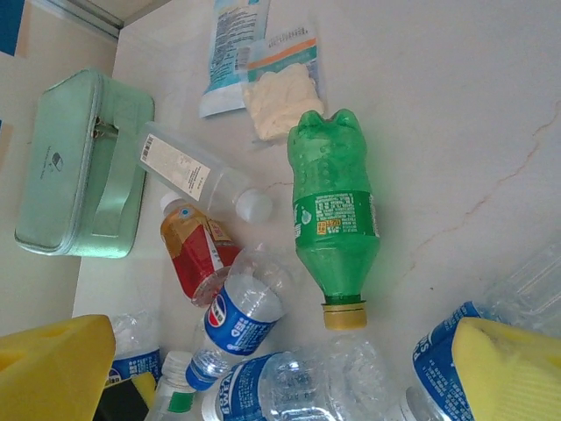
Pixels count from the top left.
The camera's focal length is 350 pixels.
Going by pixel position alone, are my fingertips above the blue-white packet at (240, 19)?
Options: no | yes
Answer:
no
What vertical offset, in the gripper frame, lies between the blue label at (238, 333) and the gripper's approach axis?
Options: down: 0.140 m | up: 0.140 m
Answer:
down: 0.140 m
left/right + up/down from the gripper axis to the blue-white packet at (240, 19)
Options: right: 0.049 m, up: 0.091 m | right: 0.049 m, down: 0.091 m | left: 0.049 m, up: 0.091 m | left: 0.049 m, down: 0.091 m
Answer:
left: 0.049 m, up: 0.091 m
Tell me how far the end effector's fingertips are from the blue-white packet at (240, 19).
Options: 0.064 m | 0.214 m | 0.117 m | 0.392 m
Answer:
0.392 m
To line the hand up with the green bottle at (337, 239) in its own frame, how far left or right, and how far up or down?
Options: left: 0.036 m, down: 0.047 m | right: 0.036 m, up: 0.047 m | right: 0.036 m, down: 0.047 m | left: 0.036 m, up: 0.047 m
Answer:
right: 0.036 m, down: 0.047 m
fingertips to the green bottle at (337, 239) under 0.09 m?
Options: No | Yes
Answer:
No
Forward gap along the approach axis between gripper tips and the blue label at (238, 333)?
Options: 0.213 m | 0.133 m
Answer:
0.133 m
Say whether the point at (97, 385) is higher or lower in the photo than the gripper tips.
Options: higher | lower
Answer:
lower
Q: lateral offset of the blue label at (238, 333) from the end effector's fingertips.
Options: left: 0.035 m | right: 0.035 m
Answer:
left: 0.035 m
